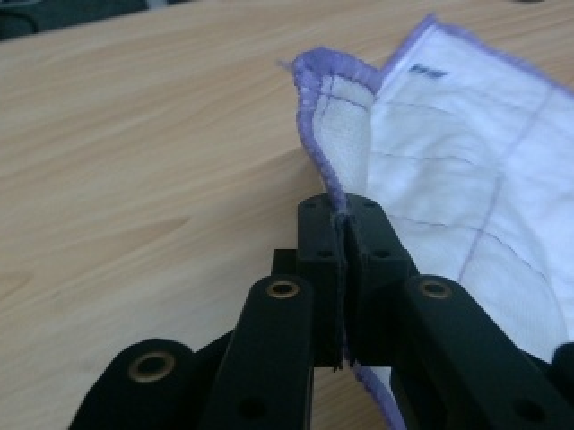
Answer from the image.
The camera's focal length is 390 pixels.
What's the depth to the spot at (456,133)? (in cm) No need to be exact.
approx. 21 centimetres
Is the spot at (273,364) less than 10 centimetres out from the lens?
yes
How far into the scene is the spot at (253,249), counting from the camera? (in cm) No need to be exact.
approx. 18 centimetres
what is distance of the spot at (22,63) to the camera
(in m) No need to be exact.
approx. 0.26 metres
